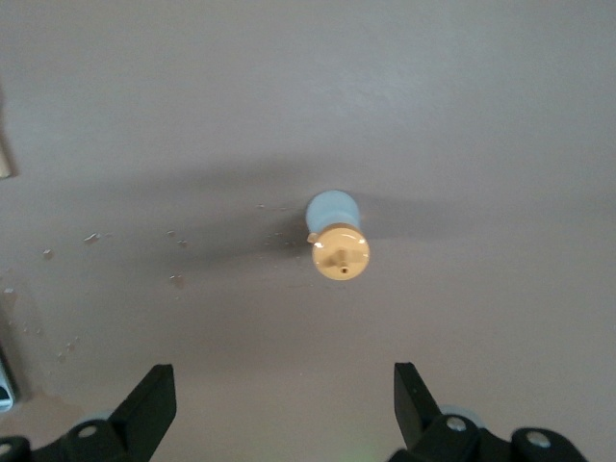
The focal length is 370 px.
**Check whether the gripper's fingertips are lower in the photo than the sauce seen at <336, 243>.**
Yes

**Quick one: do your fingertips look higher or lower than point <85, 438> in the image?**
Higher

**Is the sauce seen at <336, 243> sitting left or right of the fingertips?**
Right

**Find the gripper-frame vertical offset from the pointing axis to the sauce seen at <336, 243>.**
2.8 cm up

